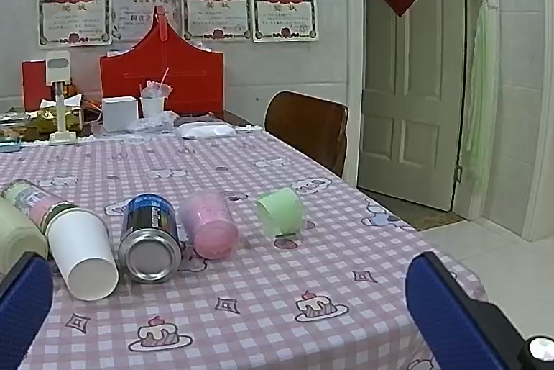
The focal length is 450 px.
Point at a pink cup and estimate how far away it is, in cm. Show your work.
Location: (202, 215)
Endpoints: (195, 192), (225, 256)
Apparent span = √((225 − 195)² + (256 − 192)²) = 71 px
Physical span ≈ 8.6 cm
Distance from the camera = focal length × physical span ÷ apparent span = 450 × 8.6 ÷ 71 = 54.5 cm
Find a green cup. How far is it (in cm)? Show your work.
Location: (279, 209)
Endpoints: (271, 192), (290, 235)
Apparent span = √((290 − 271)² + (235 − 192)²) = 47 px
Physical span ≈ 5.9 cm
Distance from the camera = focal length × physical span ÷ apparent span = 450 × 5.9 ÷ 47 = 56.5 cm
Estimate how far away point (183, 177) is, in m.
0.814
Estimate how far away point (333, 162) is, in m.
1.103
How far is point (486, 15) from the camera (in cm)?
200.5
